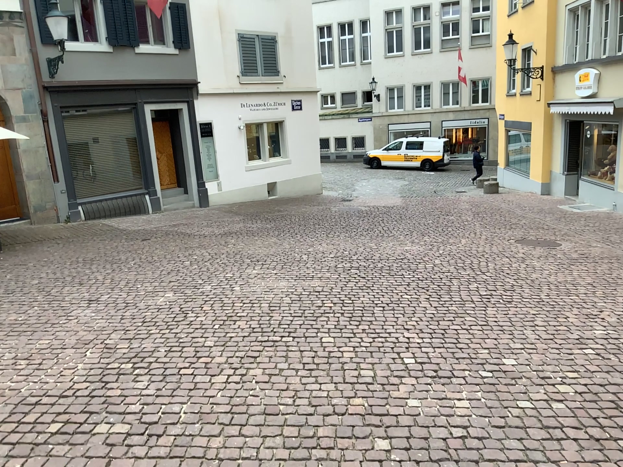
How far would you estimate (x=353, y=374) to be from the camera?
11.8ft

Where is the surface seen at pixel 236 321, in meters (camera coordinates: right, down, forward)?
(-0.65, 0.81, 4.83)

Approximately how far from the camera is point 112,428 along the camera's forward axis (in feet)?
9.43

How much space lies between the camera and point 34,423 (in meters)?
2.90

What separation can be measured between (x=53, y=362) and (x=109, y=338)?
0.59 metres

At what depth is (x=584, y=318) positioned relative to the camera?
485cm

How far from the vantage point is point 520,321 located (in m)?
4.83

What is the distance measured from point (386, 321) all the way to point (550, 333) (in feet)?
4.60

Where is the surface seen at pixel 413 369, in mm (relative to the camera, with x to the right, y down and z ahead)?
(764, 966, 3682)

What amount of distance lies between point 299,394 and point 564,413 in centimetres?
158

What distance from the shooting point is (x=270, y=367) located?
3725 mm

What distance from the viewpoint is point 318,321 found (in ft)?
15.9

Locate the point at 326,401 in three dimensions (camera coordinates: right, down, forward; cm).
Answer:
(12, 104, 320)

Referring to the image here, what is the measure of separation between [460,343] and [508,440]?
1507 millimetres

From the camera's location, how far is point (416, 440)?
276 centimetres

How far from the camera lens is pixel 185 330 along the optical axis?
14.9ft
